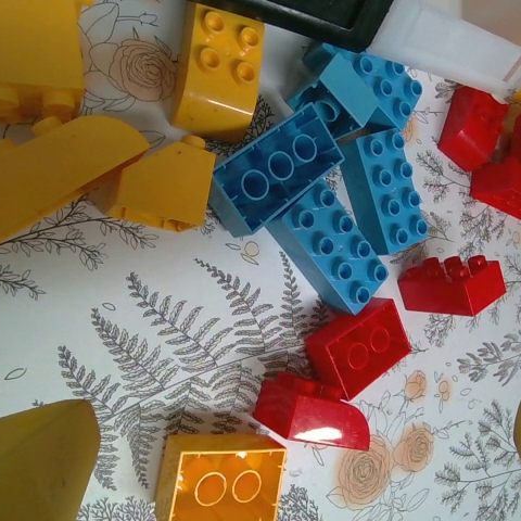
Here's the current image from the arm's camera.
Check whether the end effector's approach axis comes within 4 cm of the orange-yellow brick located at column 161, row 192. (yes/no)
No
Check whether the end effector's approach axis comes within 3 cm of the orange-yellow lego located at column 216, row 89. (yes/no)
No
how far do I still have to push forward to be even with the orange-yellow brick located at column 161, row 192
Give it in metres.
0.077 m
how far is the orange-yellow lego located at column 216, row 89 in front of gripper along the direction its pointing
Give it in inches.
4.7 in
